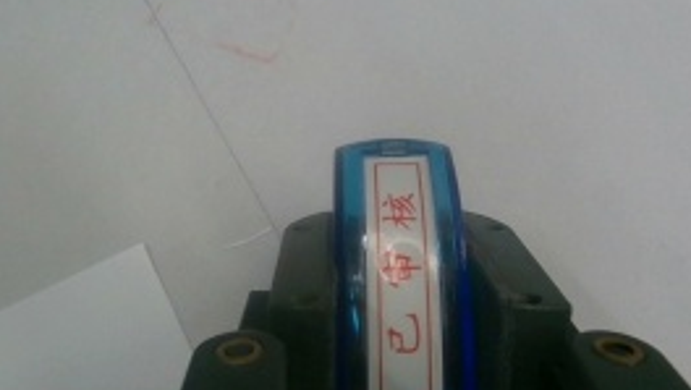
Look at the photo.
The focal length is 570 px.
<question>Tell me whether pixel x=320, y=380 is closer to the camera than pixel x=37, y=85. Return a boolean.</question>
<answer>true</answer>
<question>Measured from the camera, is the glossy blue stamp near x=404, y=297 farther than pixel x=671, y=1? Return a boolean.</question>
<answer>false</answer>
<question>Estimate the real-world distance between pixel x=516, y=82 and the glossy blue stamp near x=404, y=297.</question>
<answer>11.8 centimeters</answer>
